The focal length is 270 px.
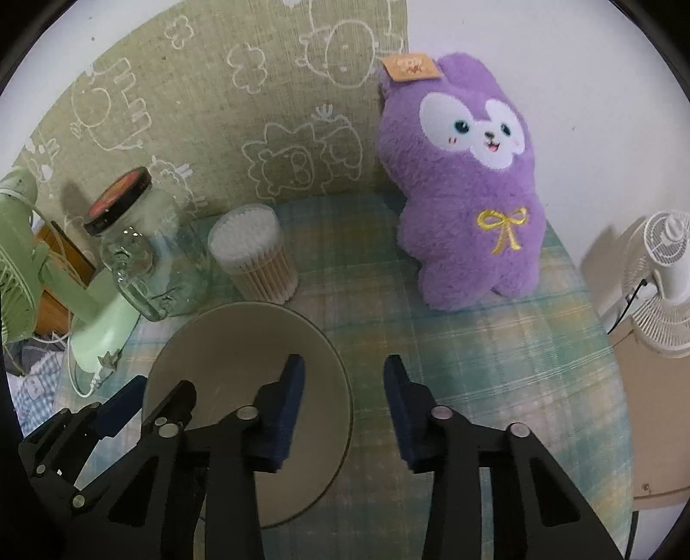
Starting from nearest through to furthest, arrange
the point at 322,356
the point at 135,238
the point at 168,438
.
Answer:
the point at 168,438 < the point at 322,356 < the point at 135,238

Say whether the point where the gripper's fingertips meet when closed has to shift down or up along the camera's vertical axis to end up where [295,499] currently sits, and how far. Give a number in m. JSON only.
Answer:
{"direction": "down", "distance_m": 0.055}

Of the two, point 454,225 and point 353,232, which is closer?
point 454,225

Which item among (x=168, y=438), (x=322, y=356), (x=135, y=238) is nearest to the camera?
(x=168, y=438)

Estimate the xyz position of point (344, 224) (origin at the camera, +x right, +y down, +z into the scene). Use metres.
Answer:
(0.002, -0.075, 0.274)

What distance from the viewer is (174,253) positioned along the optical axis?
0.614 ft

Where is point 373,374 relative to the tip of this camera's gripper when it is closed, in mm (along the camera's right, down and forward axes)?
(21, 21, 58)

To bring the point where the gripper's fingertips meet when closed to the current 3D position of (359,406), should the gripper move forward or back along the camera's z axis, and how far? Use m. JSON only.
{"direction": "forward", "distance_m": 0.046}

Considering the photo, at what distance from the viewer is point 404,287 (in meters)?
0.225

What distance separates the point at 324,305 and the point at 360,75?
0.703ft

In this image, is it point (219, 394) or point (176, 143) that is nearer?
point (219, 394)

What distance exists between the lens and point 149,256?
0.537 feet

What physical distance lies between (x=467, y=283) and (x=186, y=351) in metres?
0.197

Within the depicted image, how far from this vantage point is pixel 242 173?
0.259m

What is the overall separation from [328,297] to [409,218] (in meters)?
0.095

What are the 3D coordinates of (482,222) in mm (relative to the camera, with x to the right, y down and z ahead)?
(94, -49, 156)

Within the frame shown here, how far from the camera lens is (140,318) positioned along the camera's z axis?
24.5cm

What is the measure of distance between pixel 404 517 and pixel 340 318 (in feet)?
0.530

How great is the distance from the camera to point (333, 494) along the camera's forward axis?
0.141 metres

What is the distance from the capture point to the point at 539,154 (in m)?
0.230

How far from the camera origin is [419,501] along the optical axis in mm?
131

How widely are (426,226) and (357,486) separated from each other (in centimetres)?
18.6

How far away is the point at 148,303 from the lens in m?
0.193

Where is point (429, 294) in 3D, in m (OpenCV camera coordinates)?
(0.067, 0.000, 0.199)

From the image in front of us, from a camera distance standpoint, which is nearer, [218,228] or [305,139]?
[218,228]

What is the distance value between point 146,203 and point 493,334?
0.292 metres

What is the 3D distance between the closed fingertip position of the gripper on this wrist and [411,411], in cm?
5.4
